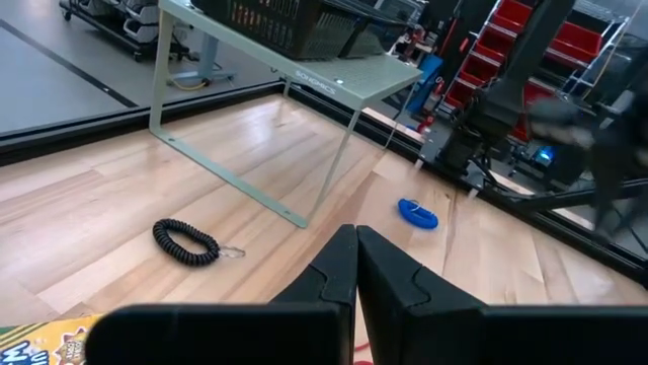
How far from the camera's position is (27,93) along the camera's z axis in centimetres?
173.2

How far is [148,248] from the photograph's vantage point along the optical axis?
0.858 ft

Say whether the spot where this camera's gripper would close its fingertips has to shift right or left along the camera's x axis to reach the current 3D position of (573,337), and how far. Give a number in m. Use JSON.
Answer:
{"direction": "right", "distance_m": 0.017}

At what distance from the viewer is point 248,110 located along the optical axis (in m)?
0.544

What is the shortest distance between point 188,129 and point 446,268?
0.366 m

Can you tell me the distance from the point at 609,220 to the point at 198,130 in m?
0.443

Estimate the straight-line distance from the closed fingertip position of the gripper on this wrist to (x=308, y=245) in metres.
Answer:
0.227

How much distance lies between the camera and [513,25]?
334.3cm

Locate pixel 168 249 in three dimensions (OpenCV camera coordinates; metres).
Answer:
(-0.127, 0.052, 0.262)

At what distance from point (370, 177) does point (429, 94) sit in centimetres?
339.3

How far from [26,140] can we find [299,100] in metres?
0.445

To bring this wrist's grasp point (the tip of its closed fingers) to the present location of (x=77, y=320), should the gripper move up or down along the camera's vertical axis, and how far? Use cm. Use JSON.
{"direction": "down", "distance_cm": 5.5}

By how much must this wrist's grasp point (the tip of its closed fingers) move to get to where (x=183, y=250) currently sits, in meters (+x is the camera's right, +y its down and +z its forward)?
(-0.125, 0.034, 0.154)

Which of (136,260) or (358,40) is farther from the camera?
(358,40)

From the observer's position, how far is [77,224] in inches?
10.10

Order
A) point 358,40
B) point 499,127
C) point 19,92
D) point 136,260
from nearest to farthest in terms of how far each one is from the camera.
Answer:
point 136,260, point 358,40, point 499,127, point 19,92

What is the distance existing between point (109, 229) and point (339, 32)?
0.271 meters

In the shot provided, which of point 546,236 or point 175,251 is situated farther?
point 546,236

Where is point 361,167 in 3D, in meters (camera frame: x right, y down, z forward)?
(0.055, -0.028, 0.515)

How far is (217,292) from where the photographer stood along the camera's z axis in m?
0.252

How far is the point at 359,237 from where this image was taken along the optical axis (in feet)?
0.306

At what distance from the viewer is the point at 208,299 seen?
245mm

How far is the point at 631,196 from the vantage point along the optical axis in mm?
481

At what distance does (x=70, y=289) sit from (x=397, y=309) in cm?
24.4

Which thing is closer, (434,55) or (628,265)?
(628,265)

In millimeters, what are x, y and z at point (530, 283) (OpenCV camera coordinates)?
(263, 126, 420)

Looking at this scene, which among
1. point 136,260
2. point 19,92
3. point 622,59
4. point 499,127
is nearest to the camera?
point 136,260
